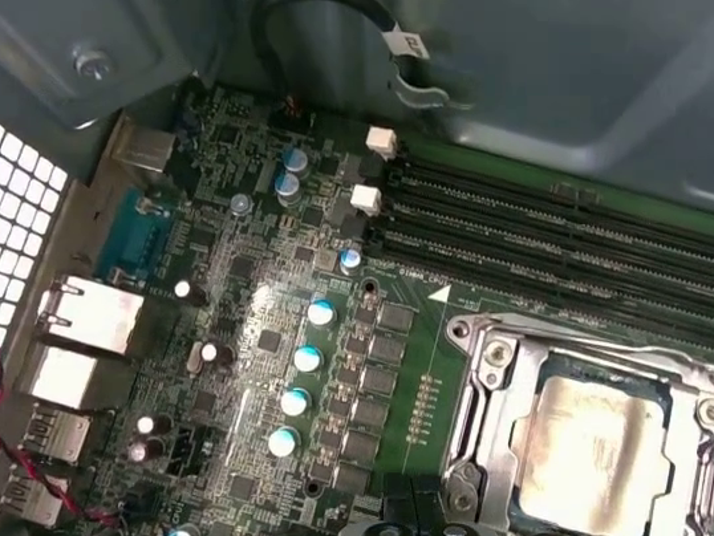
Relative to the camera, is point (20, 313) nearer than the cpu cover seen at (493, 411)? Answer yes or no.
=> yes
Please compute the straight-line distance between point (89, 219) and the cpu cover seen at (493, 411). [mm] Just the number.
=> 133
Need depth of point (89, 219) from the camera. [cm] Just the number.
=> 15.6
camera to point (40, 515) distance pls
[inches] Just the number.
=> 5.7
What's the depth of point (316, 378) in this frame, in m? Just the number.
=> 0.168
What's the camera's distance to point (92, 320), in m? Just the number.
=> 0.144
